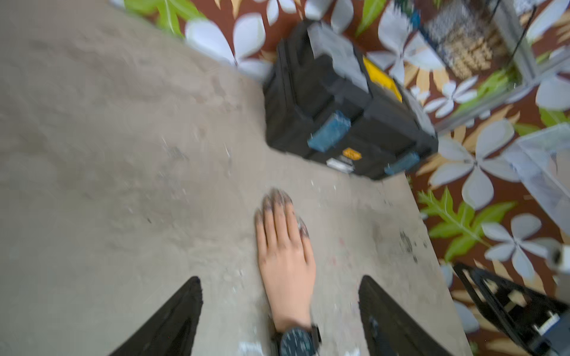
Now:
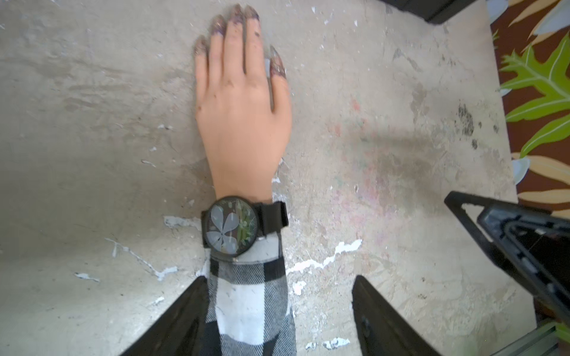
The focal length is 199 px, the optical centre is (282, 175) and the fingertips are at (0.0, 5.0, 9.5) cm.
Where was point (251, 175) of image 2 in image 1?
[298, 309]
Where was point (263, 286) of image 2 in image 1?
out of view
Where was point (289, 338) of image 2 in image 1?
out of view
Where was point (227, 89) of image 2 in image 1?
[283, 251]
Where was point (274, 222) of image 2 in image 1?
[316, 342]
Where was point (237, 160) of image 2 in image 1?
[292, 299]
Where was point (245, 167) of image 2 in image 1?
[296, 303]
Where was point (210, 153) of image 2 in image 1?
[273, 293]
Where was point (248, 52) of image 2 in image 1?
[290, 225]
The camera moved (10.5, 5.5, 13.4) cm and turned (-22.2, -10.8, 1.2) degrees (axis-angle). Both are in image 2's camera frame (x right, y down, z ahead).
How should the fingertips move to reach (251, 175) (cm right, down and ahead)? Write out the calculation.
Match in image 1: (298, 309)
Lens distortion: small
With the camera's turn undone = (298, 309) rotated by (22.2, 10.8, -1.2) degrees = (333, 218)
Parallax in x = 333 - 251 = 82 px
Pixels from centre = 333 - 282 = 51 px
Depth = (focal length * move right - pixels from centre * move ahead) / parallax = (199 * 10.5 - 51 * 13.4) / 82 = (2089.5 - 683.4) / 82 = 1406.1 / 82 = 17.1 cm
Right of the camera = (x - centre x) * depth / focal length = (251 - 282) * 17.1 / 199 = -2.7 cm
Down from the camera = (y - centre y) * depth / focal length = (175 - 175) * 17.1 / 199 = 0.0 cm
From the fingertips = (right, down, depth) - fingertips = (-2.7, 0.0, 17.1) - (0.0, 5.0, 9.5) = (-2.7, -5.0, 7.6) cm
Between the fingers? no
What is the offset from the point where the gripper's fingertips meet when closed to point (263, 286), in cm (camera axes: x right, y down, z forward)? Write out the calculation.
Match in image 1: out of view, so can't triangulate
Estimated depth ≈ 14.9 cm
Right of the camera ≈ -1.5 cm
Down from the camera ≈ 7.8 cm
From the fingertips = (right, down, depth) - fingertips = (-1.5, 7.8, 14.9) - (0.0, 5.0, 9.5) = (-1.5, 2.8, 5.4) cm
Between the fingers? no
